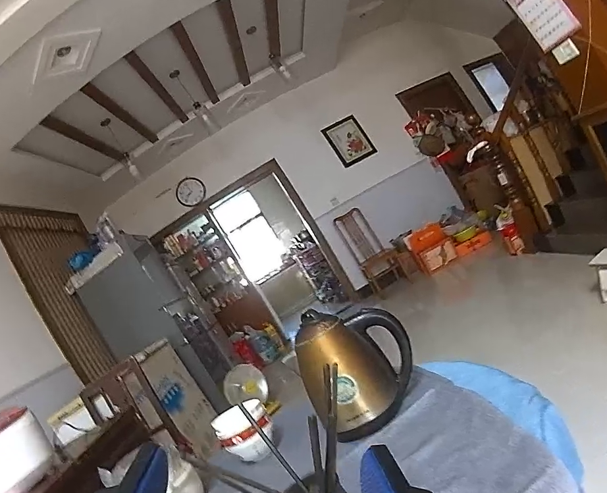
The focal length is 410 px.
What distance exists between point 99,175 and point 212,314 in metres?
2.059

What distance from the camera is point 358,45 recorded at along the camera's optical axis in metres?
5.022

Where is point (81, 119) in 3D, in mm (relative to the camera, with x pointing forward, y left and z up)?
(2904, 1759, 1159)

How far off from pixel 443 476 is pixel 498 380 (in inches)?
8.27

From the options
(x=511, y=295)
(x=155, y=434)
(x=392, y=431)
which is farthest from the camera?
(x=511, y=295)

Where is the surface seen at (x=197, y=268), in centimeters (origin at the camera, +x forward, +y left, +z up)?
(491.9, 131.2, -25.8)

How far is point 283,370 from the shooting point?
3839 mm

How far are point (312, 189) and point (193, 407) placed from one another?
3.164m

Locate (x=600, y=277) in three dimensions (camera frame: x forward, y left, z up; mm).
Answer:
(1614, -1467, -47)

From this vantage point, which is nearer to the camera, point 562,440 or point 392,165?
point 562,440

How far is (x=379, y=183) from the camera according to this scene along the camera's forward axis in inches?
197.40

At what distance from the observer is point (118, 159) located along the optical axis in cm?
390.3

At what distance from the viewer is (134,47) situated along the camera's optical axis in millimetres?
2412

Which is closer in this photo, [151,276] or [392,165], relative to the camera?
[151,276]

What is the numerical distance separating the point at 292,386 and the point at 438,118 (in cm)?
397.4

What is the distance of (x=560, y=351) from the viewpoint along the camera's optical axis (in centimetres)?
153.4

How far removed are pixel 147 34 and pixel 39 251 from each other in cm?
196.6

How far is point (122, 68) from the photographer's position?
2660mm

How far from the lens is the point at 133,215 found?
4.838 m

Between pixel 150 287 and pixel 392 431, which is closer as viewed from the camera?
pixel 392 431

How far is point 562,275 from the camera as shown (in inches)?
89.06

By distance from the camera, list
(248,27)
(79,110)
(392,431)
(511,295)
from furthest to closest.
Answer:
(248,27)
(79,110)
(511,295)
(392,431)

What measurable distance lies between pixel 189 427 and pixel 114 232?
177.1 cm
